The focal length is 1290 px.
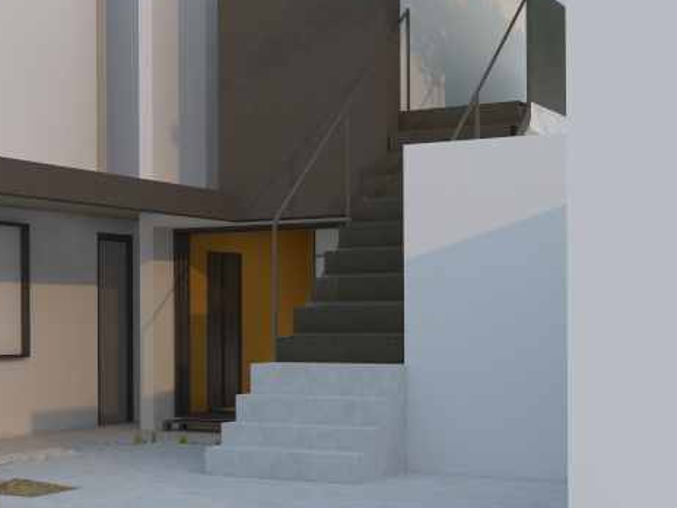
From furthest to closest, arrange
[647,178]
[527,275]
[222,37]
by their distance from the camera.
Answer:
[222,37]
[527,275]
[647,178]

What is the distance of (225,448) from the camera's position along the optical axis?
860cm

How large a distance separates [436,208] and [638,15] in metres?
4.70

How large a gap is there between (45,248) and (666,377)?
948 cm

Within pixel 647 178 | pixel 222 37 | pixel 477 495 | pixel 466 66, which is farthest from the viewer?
pixel 466 66

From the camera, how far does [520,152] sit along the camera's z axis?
8533 mm

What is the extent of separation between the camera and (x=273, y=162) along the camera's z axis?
11.9 m

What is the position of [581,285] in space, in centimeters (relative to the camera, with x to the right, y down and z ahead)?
(78, 10, 416)

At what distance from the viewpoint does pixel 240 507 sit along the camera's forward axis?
7137mm

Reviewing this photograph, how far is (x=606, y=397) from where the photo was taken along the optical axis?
411cm

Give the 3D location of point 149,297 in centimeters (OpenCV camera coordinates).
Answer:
(-189, 43, 1285)

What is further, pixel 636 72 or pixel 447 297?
pixel 447 297

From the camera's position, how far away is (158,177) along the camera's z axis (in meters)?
13.0

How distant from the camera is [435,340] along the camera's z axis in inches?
345

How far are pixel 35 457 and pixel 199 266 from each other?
3.58m

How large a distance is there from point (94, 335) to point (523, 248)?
6.13 meters

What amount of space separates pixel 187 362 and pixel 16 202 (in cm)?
263

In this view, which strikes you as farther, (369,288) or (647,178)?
(369,288)

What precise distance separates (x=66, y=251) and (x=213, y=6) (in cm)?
410

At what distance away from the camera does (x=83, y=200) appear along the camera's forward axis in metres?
10.1

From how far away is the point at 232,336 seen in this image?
46.5ft

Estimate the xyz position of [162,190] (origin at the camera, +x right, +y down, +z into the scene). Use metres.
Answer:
(-1.51, -0.54, 11.08)

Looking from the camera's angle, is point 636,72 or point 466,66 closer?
point 636,72
